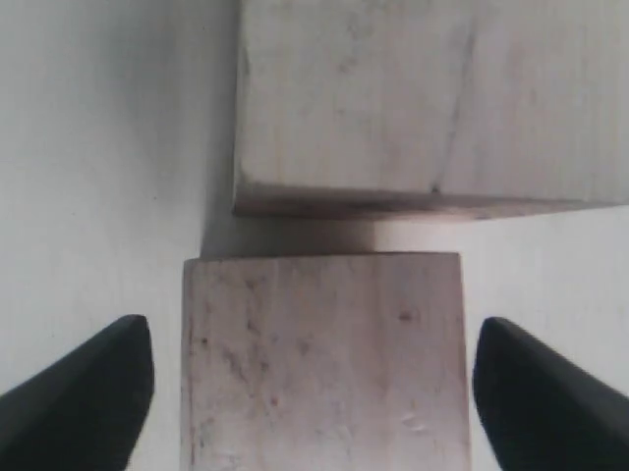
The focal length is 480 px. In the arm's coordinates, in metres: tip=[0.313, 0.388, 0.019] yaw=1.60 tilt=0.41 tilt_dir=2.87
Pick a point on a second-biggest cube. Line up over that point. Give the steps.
Second-biggest cube: at (320, 363)
Where the gripper would land: (311, 345)
Gap right in the picture ~ -0.002 m
Gap up in the picture ~ 0.002 m
Picture right, in the arm's axes = (cos(yaw), sin(yaw)) = (cos(1.60), sin(1.60)) = (-0.029, 1.000)
Picture up, in the arm's axes = (-sin(yaw), cos(yaw)) = (-1.000, -0.029)
Move = gap right * picture right + gap up * picture up = -0.002 * (-0.029, 1.000) + 0.002 * (-1.000, -0.029) = (-0.002, -0.002) m
Target = tip + move = (0.313, 0.388) + (-0.002, -0.002) = (0.311, 0.386) m
Length of the move = sqrt((-0.002)**2 + (-0.002)**2) = 0.003 m
Lined up to begin with (within 0.02 m)? 0.003 < 0.02, so yes
